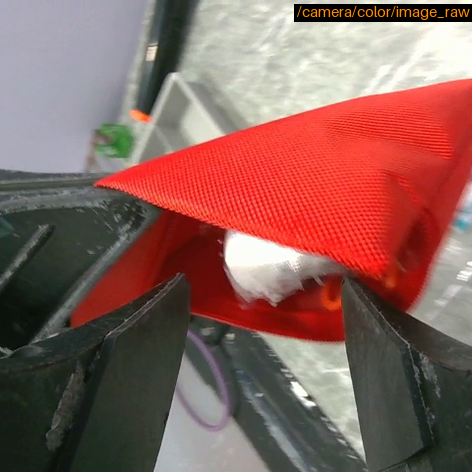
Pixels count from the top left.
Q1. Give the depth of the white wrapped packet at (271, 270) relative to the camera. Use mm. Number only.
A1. 154

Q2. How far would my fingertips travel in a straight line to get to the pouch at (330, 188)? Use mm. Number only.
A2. 64

